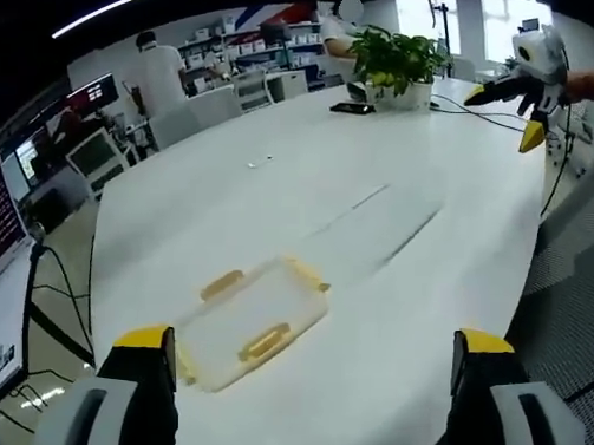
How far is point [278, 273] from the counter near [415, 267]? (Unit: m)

about 0.174 m

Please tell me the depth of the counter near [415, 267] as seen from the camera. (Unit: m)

about 0.281 m

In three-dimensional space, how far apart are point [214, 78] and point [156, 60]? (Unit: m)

about 2.505 m

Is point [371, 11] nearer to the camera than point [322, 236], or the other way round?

point [322, 236]

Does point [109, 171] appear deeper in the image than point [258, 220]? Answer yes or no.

yes

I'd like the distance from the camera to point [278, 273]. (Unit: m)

about 0.318 m

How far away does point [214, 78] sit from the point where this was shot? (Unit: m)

about 3.958 m

